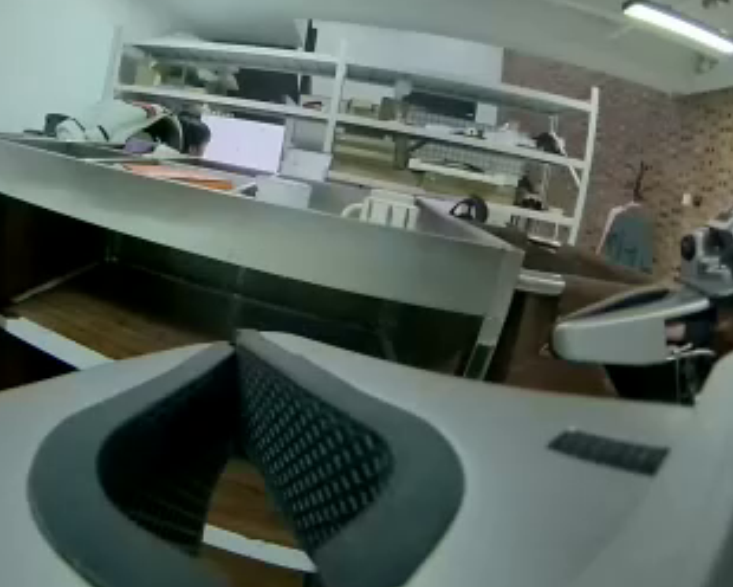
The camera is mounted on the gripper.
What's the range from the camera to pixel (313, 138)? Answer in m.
3.79m

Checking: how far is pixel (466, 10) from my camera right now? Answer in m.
2.62m

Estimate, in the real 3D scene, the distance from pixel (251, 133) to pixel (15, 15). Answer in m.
1.67m

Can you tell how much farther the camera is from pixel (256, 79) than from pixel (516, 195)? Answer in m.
1.13m

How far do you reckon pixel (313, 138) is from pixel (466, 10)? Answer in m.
2.10m

